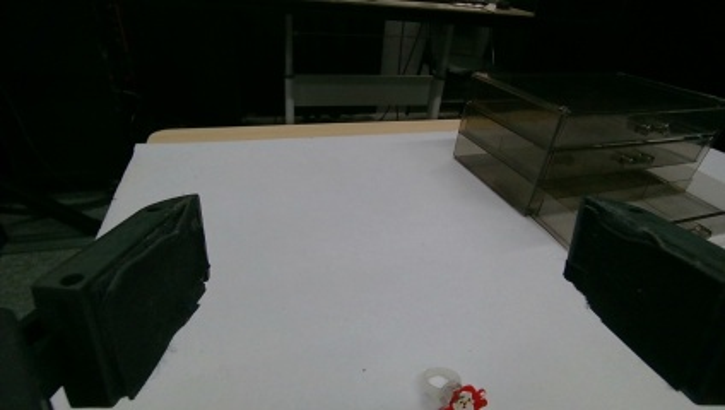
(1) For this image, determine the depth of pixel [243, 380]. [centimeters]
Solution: Roughly 19.5 cm.
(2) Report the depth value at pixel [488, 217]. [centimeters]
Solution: It's roughly 35.0 cm from the lens.
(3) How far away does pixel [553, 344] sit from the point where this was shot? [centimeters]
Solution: Its depth is about 23.3 cm.
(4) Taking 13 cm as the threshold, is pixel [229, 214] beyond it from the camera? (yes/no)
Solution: yes
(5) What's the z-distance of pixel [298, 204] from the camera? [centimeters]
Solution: 34.0 cm.
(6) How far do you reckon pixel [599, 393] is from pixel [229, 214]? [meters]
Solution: About 0.289 m apart.
